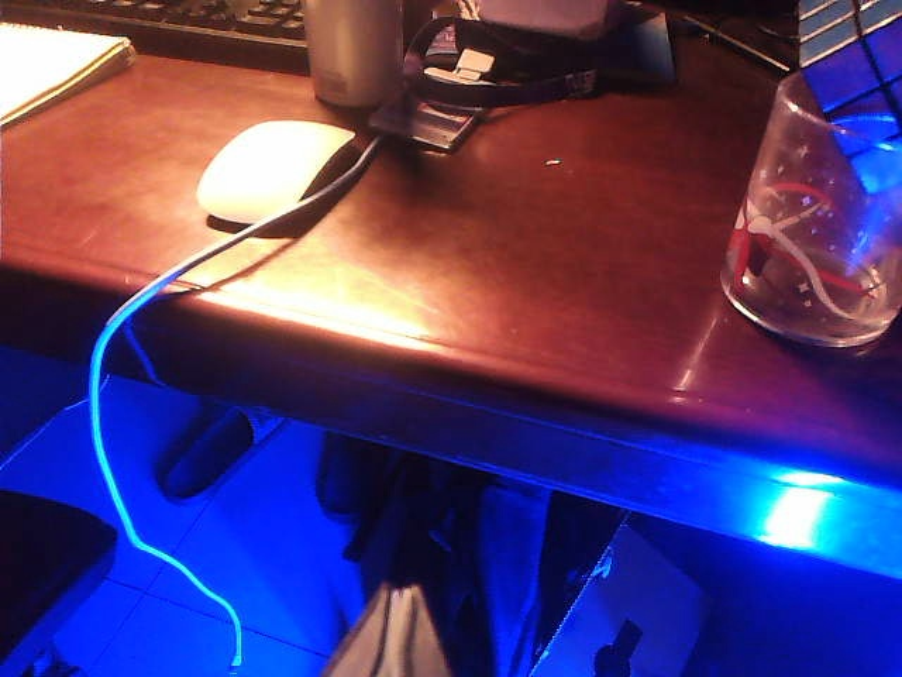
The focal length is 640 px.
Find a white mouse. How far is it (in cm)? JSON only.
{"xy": [264, 169], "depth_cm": 34.6}
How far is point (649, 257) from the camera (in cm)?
32.1
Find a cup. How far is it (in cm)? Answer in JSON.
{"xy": [812, 268], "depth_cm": 25.0}
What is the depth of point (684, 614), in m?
0.79
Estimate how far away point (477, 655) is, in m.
0.64
